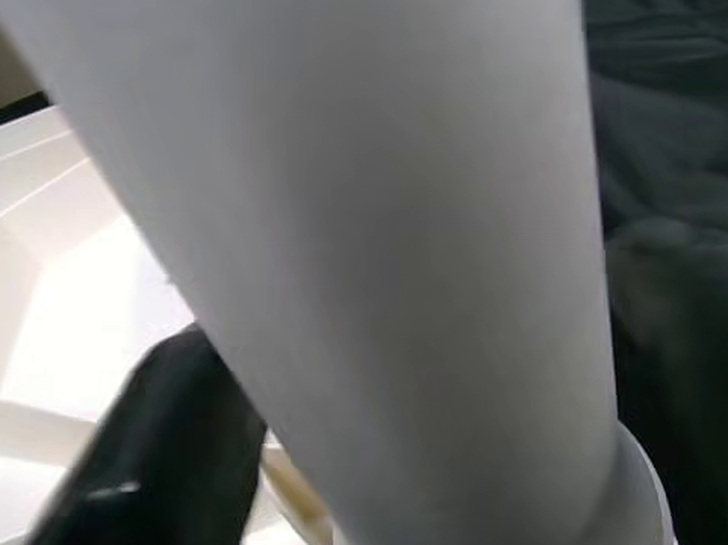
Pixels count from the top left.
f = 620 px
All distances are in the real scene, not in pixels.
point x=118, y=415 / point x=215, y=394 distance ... 1.1 centimeters.
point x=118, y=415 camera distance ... 7.1 centimeters.
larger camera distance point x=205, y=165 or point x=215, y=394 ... Point x=215, y=394.
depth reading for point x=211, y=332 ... 6.4 centimeters.
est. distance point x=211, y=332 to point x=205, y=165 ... 2.0 centimeters.
